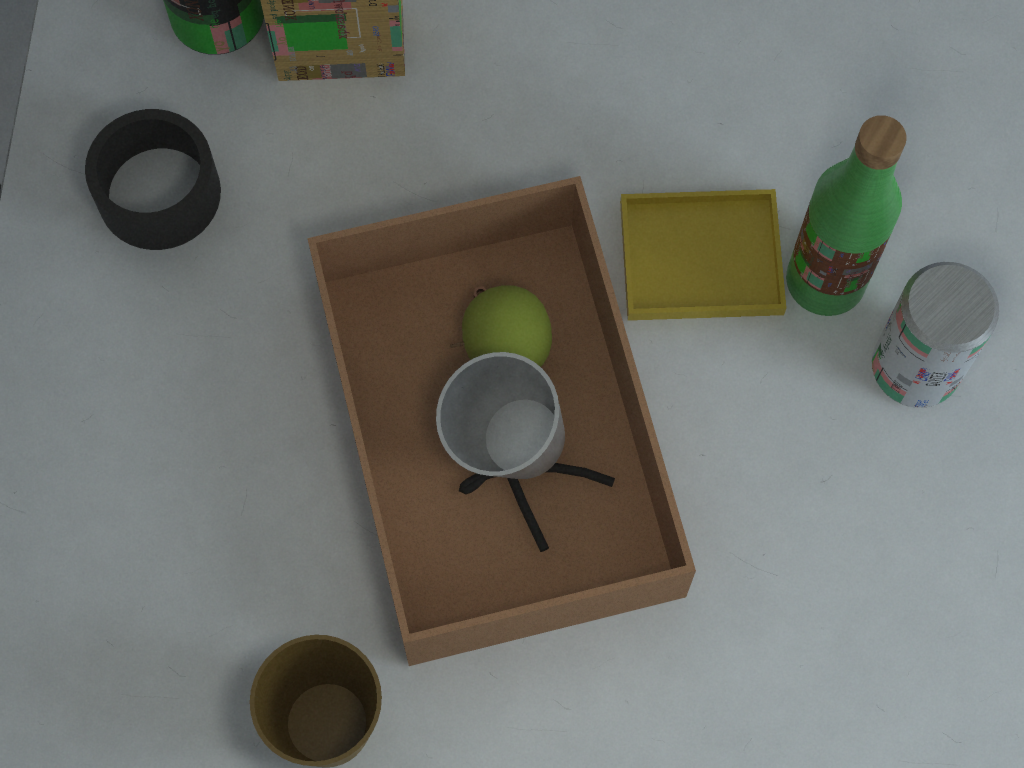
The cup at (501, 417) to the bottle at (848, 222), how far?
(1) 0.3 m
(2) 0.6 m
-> (1)
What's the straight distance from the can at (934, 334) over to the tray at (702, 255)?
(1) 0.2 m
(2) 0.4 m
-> (1)
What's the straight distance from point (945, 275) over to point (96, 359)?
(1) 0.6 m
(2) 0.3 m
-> (1)
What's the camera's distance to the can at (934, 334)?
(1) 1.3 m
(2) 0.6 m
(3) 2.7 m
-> (1)
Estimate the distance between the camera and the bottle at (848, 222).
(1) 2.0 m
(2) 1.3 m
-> (2)
